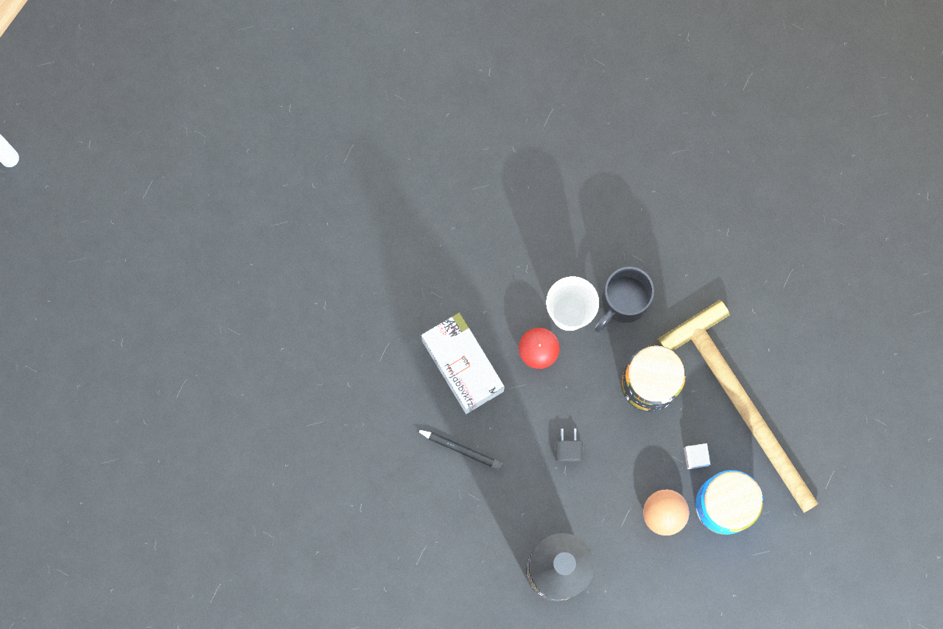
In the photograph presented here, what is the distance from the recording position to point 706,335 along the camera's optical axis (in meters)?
3.40

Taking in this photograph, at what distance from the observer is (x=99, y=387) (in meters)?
3.40

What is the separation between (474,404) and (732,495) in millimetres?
394

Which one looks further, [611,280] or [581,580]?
[611,280]

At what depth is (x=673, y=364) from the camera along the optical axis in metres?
3.28

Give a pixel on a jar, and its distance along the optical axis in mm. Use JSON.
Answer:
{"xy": [653, 378], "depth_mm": 3276}

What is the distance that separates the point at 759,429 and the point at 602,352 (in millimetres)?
258

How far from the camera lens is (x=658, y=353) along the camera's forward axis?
328.1 cm

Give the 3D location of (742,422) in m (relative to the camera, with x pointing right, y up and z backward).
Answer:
(0.401, -0.159, -3.399)

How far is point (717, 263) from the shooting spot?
11.262ft

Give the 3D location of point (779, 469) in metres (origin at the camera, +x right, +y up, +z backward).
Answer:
(0.451, -0.227, -3.367)

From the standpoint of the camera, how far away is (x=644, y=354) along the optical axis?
328.0 cm

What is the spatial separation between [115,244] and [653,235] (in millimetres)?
805

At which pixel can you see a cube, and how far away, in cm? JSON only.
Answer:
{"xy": [697, 456], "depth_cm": 336.0}

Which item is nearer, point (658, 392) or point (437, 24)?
point (658, 392)

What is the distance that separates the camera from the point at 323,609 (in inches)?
132.24

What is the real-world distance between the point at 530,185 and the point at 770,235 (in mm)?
367

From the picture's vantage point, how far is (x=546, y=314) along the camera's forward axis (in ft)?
11.22
